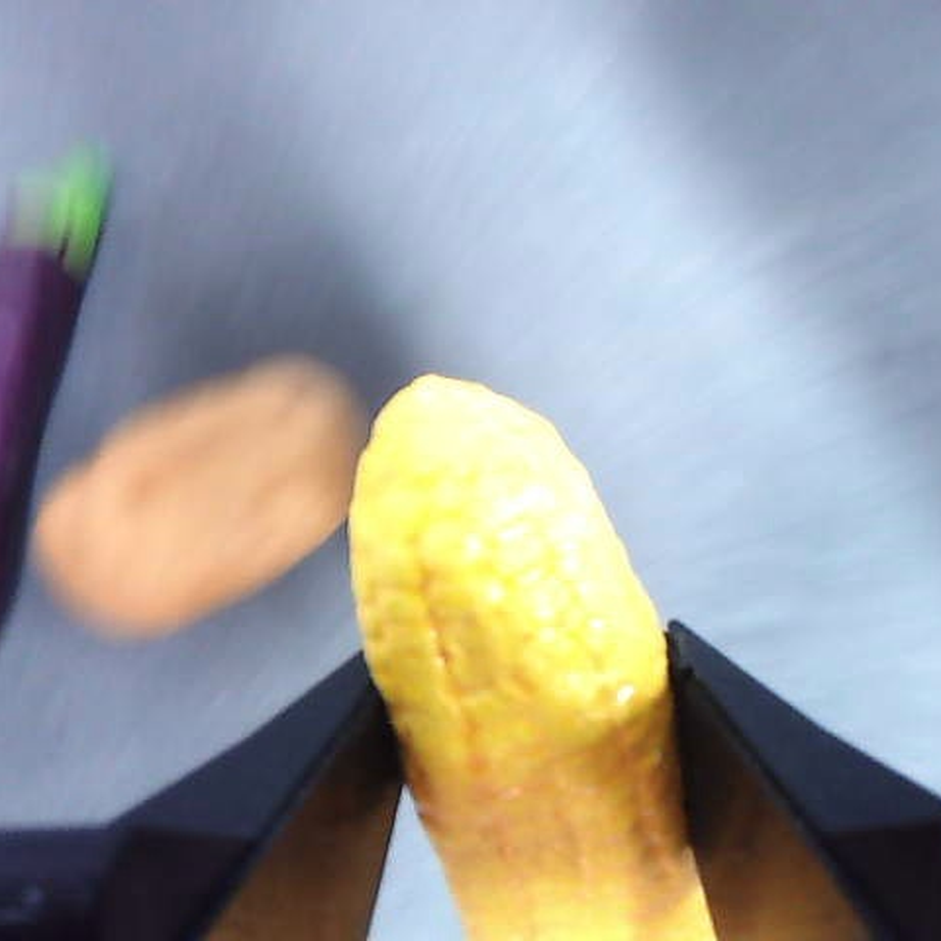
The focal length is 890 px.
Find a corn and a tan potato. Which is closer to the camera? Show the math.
Corn: pixel (516, 645), depth ≈ 12.0 cm
Tan potato: pixel (220, 485), depth ≈ 24.3 cm
Compare the depths: 12.0 < 24.3
Closer: corn
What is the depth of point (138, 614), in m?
0.25
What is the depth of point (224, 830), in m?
0.11
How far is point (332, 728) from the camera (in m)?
0.13
